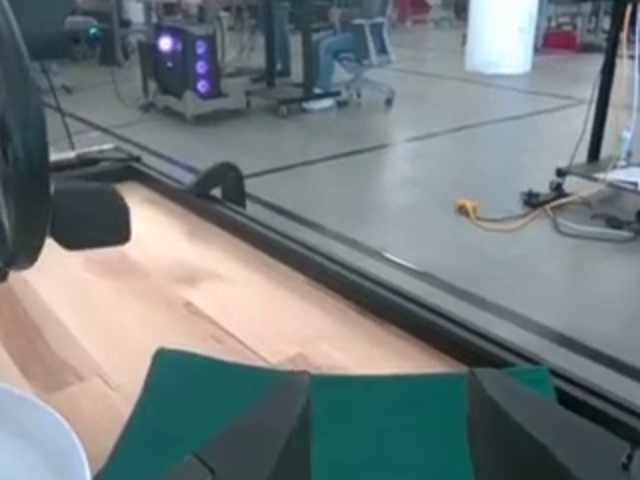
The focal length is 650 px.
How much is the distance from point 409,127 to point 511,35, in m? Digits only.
1.34

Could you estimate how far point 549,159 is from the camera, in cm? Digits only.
366

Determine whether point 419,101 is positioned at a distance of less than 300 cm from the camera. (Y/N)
N

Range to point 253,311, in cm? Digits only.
48

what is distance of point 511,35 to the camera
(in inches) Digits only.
194

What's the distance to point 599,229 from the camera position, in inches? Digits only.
109

